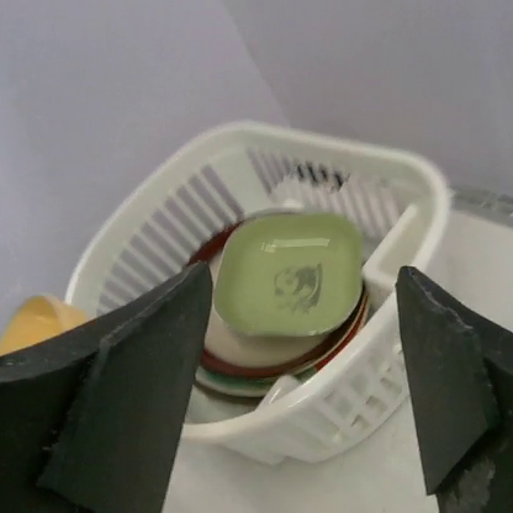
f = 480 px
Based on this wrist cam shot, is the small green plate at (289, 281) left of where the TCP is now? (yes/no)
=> Yes
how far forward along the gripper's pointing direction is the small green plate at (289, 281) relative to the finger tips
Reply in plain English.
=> About 186 mm along the axis.
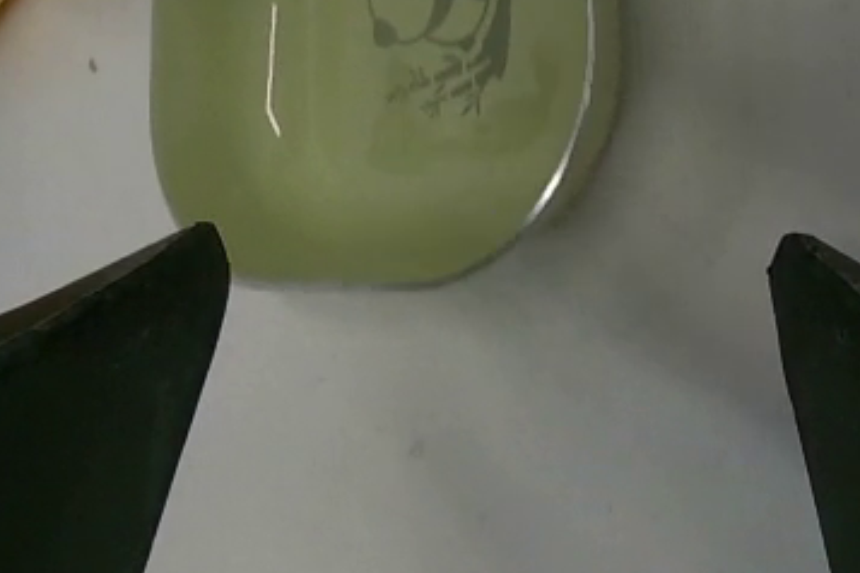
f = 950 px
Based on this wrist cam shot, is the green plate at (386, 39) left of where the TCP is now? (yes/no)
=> Yes
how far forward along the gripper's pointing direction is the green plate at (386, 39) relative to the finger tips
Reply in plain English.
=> About 101 mm along the axis.
